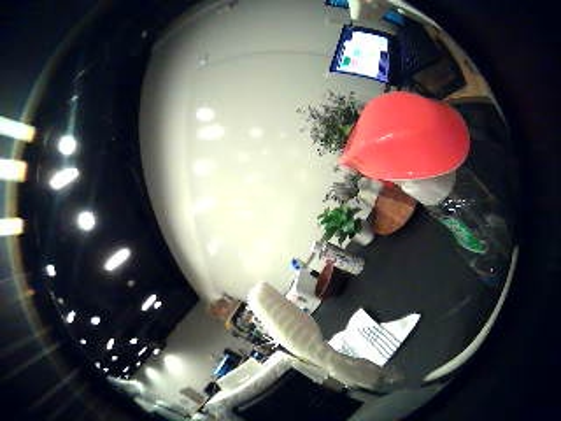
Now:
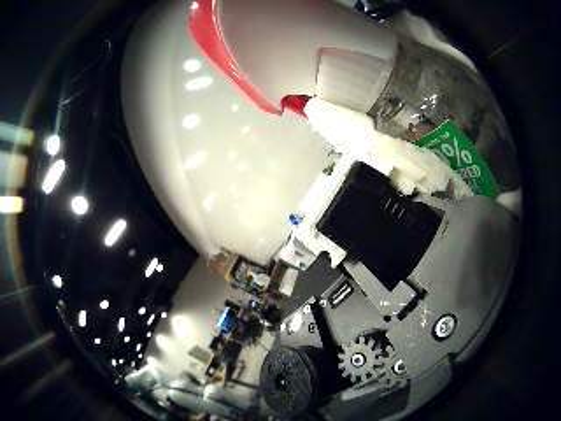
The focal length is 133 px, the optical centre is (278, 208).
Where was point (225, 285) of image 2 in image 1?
[225, 332]
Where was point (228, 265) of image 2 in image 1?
[230, 312]
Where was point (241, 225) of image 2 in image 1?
[244, 271]
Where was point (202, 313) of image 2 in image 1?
[198, 357]
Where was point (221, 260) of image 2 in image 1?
[223, 306]
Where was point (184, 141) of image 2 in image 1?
[196, 186]
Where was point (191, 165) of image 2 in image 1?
[200, 209]
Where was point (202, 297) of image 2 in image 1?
[199, 341]
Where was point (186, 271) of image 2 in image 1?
[185, 313]
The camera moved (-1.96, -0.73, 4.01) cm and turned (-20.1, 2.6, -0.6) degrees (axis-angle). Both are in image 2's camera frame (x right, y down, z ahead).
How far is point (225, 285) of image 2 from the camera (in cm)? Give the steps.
Match in image 1: (225, 332)
Lens distortion: too large to triangulate
Depth: about 506.8 cm
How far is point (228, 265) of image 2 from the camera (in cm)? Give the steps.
Match in image 1: (230, 312)
Lens distortion: too large to triangulate
Depth: about 223.1 cm
